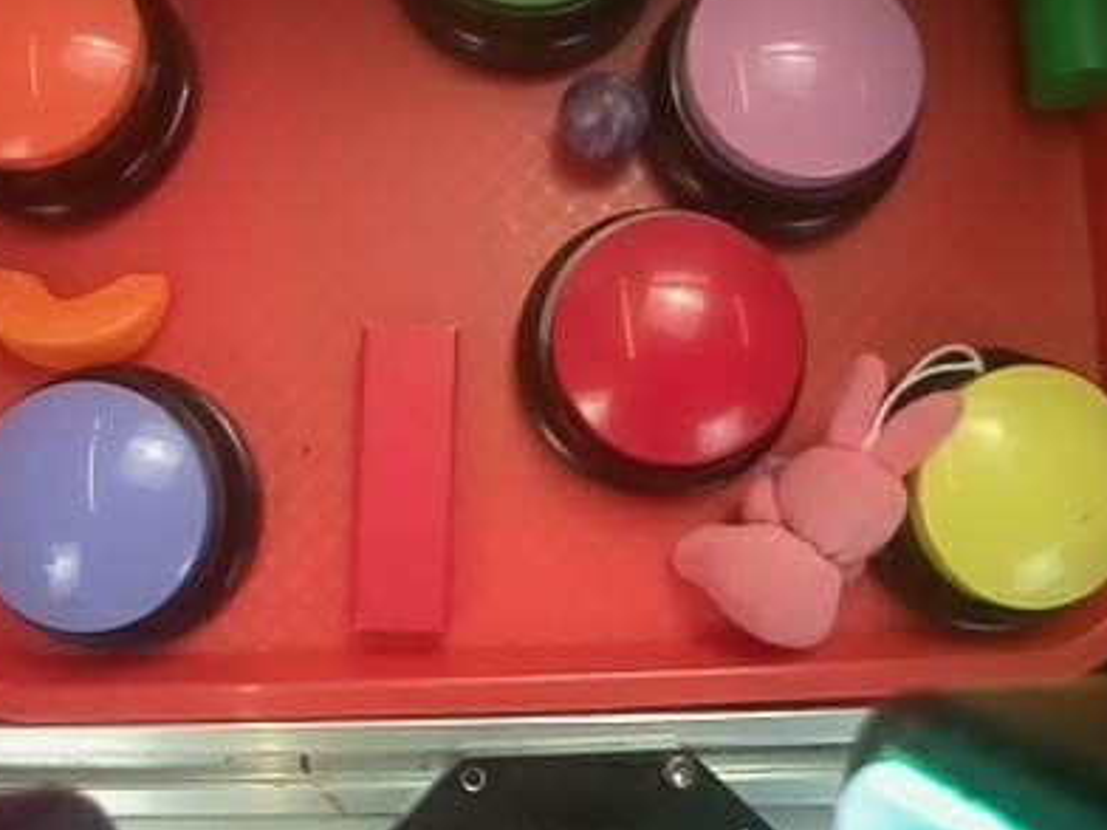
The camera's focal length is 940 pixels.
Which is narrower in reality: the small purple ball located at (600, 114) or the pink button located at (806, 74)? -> the small purple ball
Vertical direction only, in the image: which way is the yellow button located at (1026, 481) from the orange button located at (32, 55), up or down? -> down
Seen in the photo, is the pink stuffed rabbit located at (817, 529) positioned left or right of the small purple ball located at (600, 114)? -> right
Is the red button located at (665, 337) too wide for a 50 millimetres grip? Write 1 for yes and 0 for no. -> 1
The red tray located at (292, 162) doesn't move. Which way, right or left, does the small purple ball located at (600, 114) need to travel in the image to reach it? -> left
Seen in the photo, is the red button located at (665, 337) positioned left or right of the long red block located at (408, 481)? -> right
